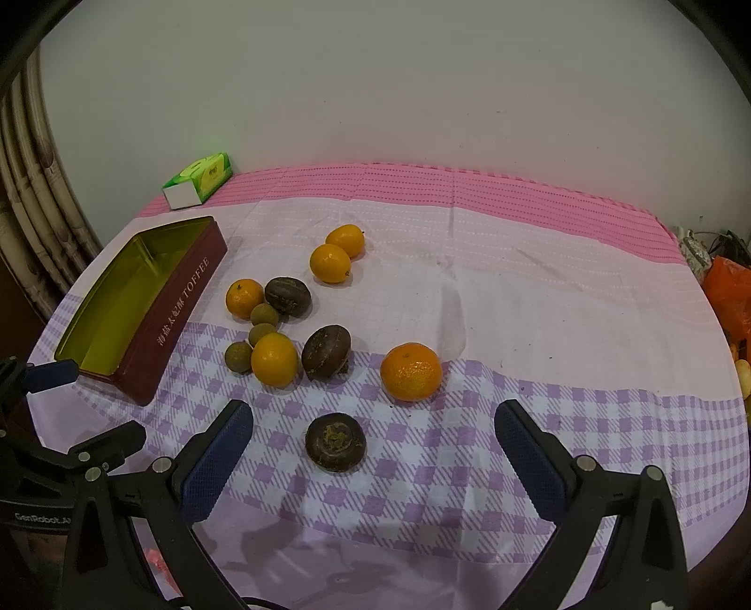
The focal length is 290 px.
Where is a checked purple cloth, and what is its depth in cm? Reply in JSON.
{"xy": [434, 485], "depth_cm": 15.5}
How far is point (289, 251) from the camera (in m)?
0.317
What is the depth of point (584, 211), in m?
0.362
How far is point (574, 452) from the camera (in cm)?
15.7
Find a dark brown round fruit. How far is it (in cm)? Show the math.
Pixel: (287, 295)
Edges: (264, 290), (311, 300)
Size in the image = sqrt((311 - 264)^2 + (300 - 290)^2) = 48 px
Physical size ≈ 4.2 cm
Distance = focal length * physical size / size in the image = 290 * 4.2 / 48 = 25.4 cm
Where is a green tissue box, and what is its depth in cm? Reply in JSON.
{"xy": [196, 183], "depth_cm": 42.1}
